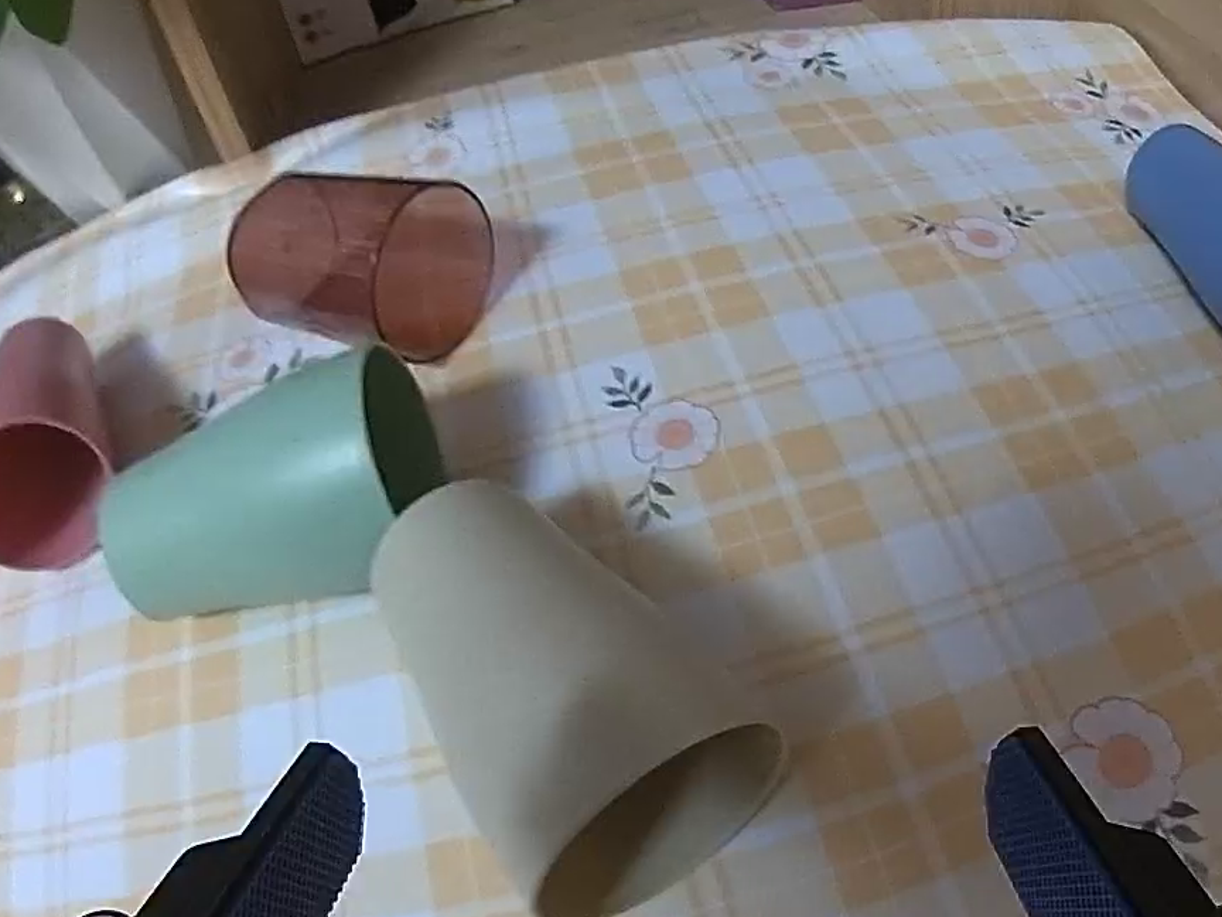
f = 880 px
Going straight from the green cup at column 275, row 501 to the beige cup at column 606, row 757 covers 0.13 m.
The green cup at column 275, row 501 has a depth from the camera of 0.23 m.
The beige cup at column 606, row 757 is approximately 0.06 m in width.
